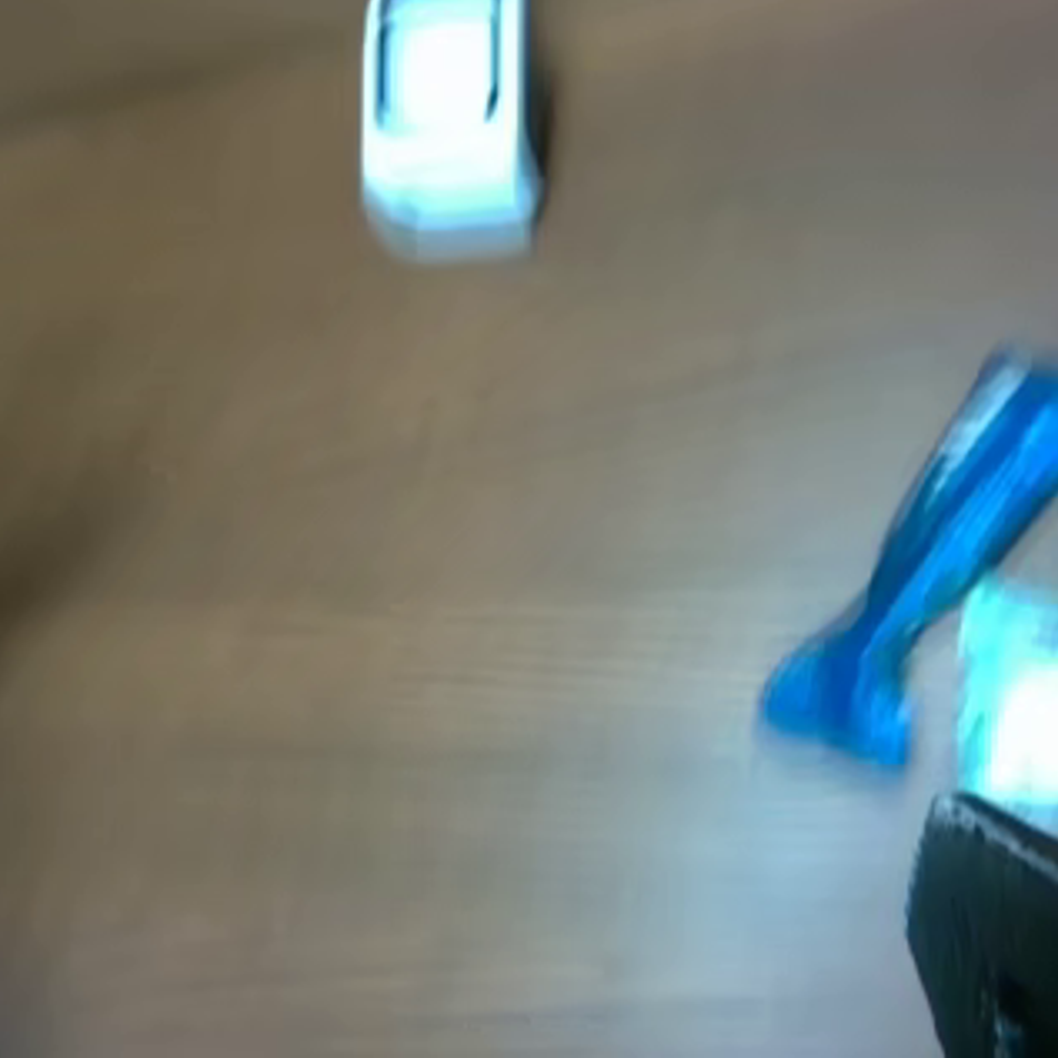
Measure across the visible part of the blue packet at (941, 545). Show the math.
Real size ≈ 18.3 cm
Endpoints: (824, 741), (1048, 369)
Size in pixels = √((1048 − 824)² + (741 − 369)²) = 434 px
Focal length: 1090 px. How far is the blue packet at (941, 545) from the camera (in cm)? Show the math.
Distance from the camera = focal length × real size ÷ size in pixels = 1090 × 18.3 ÷ 434 = 46.0 cm
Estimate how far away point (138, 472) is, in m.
0.674
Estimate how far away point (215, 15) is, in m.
0.720
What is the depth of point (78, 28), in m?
0.749
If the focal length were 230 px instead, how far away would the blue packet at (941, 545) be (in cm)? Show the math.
Distance from the camera = focal length × real size ÷ size in pixels = 230 × 18.3 ÷ 434 = 9.7 cm
